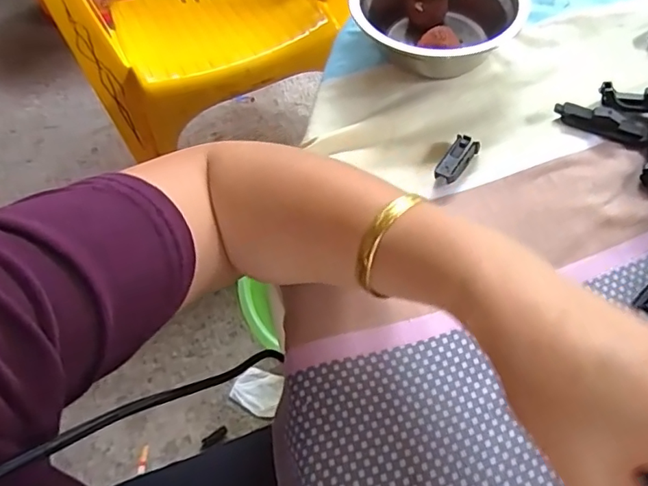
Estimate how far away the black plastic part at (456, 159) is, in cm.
35.5
